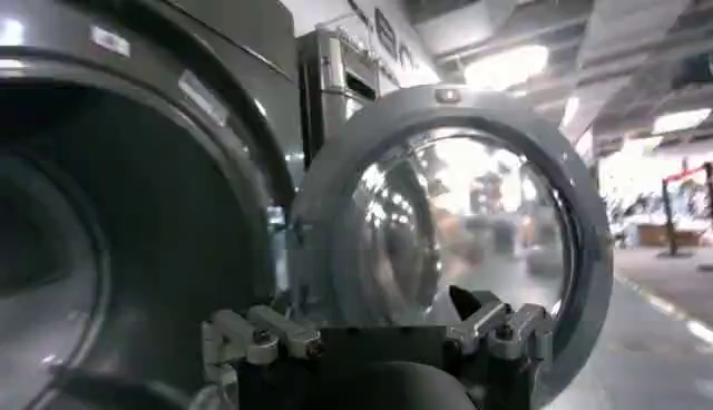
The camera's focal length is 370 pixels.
What is the distance between the camera and the surface at [466, 88]? A rough figure will do. Tell me briefly.
The distance between the lens and the surface at [466, 88] is 0.59 meters.

